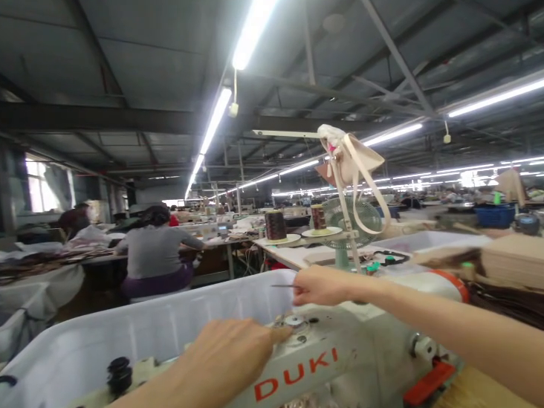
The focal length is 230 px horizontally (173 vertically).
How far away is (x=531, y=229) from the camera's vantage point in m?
1.04

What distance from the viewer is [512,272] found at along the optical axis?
66.1 cm

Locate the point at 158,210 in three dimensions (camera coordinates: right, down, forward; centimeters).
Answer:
(-86.7, 6.6, 203.6)

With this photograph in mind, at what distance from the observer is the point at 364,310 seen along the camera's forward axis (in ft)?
1.09

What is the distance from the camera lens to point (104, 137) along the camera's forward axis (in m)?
7.28

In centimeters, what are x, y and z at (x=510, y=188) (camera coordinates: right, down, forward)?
(185.6, -15.7, 147.2)

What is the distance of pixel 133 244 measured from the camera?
1805mm

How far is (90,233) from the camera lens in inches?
109.08

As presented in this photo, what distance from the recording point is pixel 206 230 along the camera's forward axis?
2.46 metres

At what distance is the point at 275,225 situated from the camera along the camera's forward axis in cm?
67.2

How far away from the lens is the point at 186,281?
2001 millimetres
